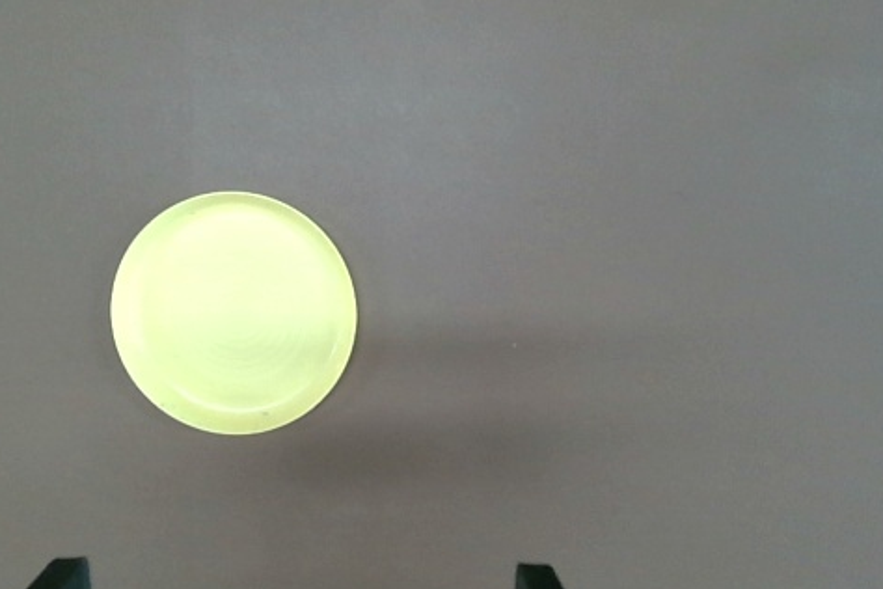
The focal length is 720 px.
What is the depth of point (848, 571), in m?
0.58
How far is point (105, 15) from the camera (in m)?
0.53
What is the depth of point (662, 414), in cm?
56.9
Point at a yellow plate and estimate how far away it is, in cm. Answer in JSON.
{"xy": [233, 299], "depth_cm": 56.0}
